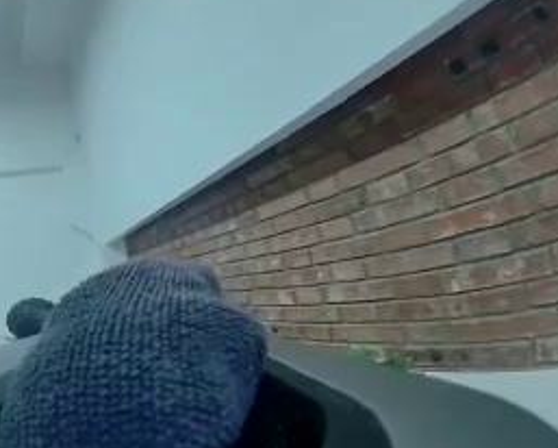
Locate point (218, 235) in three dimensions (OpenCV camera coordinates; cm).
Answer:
(-26.1, 5.6, 144.8)

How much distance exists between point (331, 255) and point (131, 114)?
4.034ft

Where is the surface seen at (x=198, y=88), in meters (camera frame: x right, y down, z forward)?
(-0.265, -0.484, 1.086)

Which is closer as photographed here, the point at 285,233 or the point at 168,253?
the point at 285,233

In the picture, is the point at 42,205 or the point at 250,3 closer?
the point at 250,3

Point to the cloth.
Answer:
(111, 403)

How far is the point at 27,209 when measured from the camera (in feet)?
6.681

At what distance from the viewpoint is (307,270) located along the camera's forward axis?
111.7 cm

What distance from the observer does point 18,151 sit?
2026 mm

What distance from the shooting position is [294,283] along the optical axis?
1167 millimetres

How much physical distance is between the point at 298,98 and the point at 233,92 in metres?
0.262

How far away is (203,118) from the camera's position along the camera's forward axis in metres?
1.106

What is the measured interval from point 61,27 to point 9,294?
86.68 inches

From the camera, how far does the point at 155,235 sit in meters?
1.946

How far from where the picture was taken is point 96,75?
1.827 meters

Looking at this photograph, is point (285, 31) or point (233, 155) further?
point (233, 155)

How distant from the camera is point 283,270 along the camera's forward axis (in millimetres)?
1195

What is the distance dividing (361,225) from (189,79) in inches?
30.37
